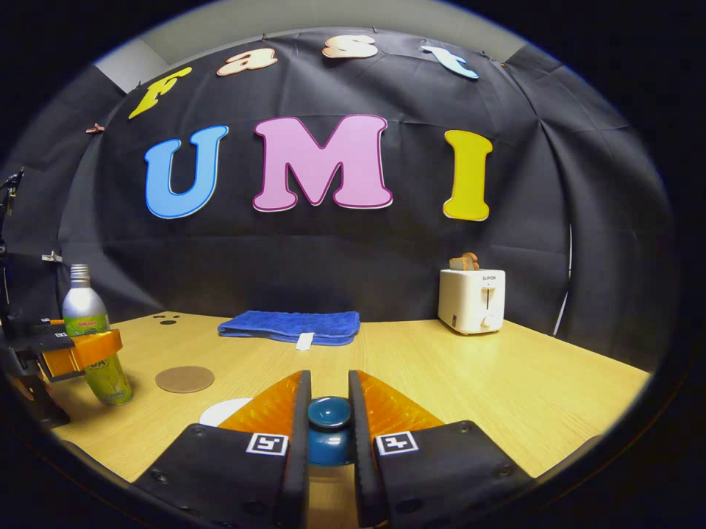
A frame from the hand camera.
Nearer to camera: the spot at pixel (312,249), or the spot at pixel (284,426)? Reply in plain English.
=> The spot at pixel (284,426) is the nearer one.
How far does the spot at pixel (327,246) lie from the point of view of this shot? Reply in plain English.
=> Estimated at 67.5 cm.
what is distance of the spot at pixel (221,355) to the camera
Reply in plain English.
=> The camera is 39.7 cm from the spot at pixel (221,355).
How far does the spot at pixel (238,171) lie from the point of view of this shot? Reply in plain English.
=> 60.7 cm, roughly.
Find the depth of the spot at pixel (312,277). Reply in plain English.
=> 69.3 cm or so.
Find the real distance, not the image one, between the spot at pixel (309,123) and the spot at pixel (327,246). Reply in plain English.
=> Close to 43.6 cm.
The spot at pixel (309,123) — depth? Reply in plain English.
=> Approximately 58.9 cm.
